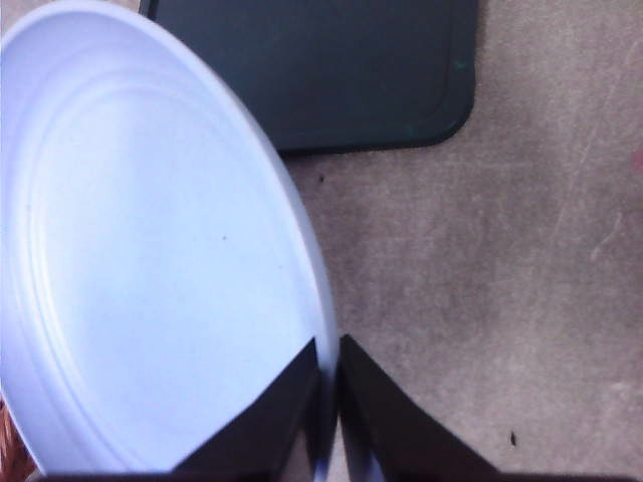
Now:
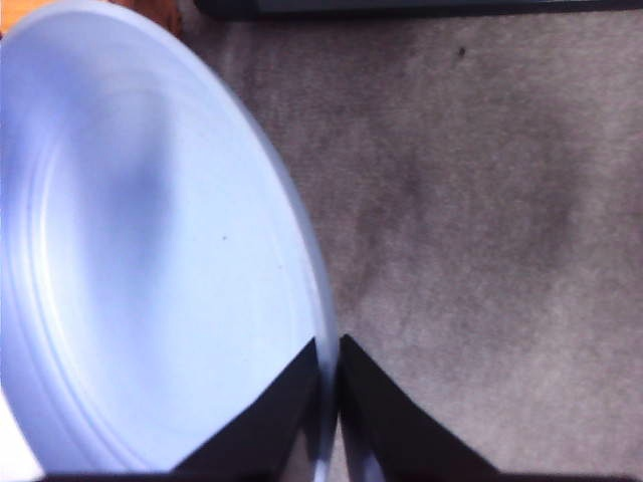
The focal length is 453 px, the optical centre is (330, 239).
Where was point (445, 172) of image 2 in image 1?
hidden
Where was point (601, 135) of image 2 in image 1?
[415, 231]
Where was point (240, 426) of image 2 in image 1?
on the gripper
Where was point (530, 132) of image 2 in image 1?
[371, 232]
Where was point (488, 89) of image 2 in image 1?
[341, 204]
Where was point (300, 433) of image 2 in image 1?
on the gripper
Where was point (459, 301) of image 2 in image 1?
hidden
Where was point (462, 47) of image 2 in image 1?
[321, 176]
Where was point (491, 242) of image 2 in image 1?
[356, 317]
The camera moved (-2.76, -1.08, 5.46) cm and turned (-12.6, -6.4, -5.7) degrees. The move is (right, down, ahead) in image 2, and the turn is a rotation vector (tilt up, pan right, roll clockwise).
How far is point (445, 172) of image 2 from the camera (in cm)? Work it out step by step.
In image 1: hidden, so can't triangulate
Depth by eye ≈ 20.1 cm
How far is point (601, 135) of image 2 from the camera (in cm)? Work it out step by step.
In image 1: (415, 231)
Lens distortion: small
Corrected for the turn = (415, 231) rotated by (12.6, 6.4, 5.7) degrees = (477, 139)
Parallax in x = 477 - 601 = -124 px
Pixels from centre = 477 - 330 = 147 px
Depth = (focal length · move right - pixels from centre · move ahead) / parallax = (453 · (-2.76) - 147 · 5.46) / (-124) = (-1250.28 - 802.62) / (-124) = -2052.9 / (-124) = 16.6 cm
